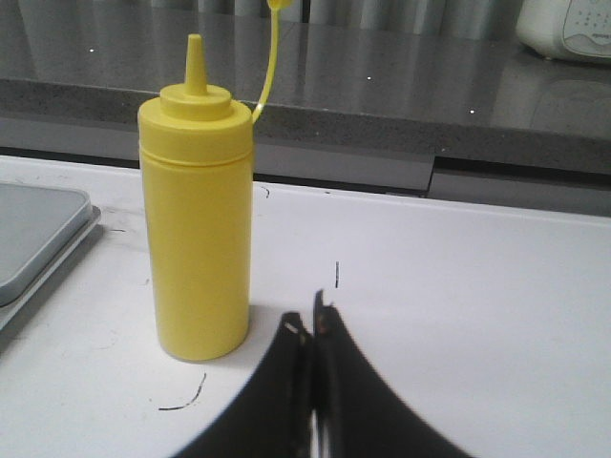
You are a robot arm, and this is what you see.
axial distance tip to the scale at pixel (38, 234)	23.2 centimetres
the bottle at pixel (196, 224) depth along approach from the gripper tips	14.0 centimetres
lateral gap from the gripper to the bottle at pixel (196, 224)	left 6.2 centimetres
hand lateral shift for the scale at pixel (38, 234)	left 20.4 centimetres
